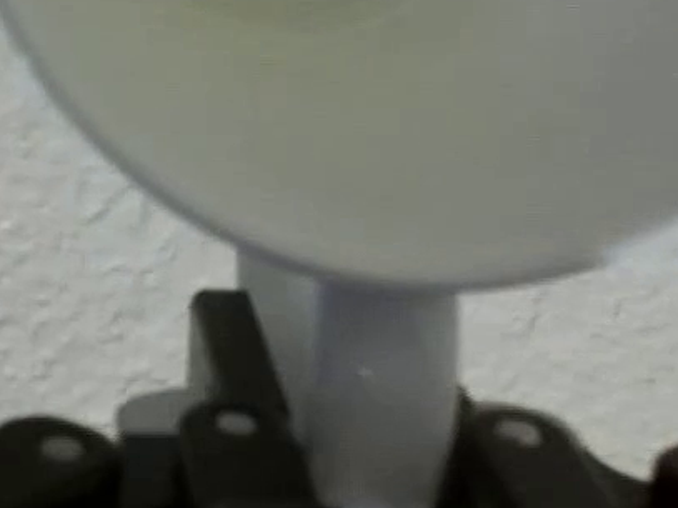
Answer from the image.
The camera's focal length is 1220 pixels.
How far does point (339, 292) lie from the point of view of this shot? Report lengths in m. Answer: Estimated at 0.133 metres.
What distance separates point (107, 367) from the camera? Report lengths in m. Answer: That's 0.267 metres.
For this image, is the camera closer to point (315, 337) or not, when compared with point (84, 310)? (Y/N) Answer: Y
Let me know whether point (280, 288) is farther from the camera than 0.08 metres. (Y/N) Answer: Y
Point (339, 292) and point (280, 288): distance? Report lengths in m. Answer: About 0.014 metres apart.
